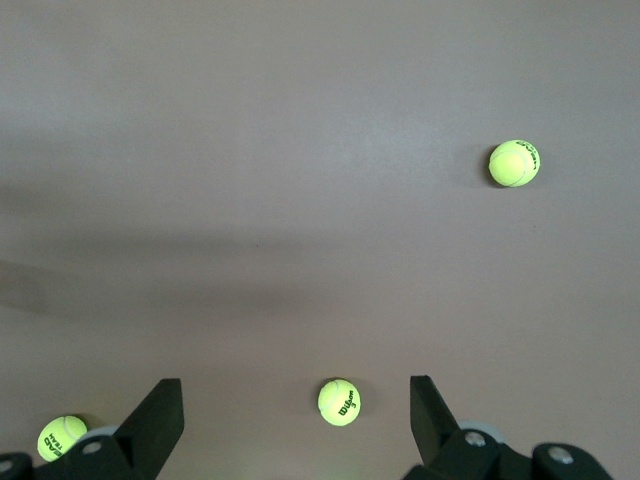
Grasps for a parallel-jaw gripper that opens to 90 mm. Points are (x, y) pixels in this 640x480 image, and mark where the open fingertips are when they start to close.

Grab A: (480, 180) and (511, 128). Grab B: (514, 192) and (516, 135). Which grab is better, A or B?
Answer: B

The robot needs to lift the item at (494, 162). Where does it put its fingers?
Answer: [[509, 134], [511, 193]]

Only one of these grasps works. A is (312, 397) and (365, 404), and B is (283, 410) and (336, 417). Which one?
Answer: A

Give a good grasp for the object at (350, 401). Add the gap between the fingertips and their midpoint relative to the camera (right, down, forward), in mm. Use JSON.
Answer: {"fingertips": [[312, 400], [366, 398]], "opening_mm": 86, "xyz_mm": [27, 254, 621]}

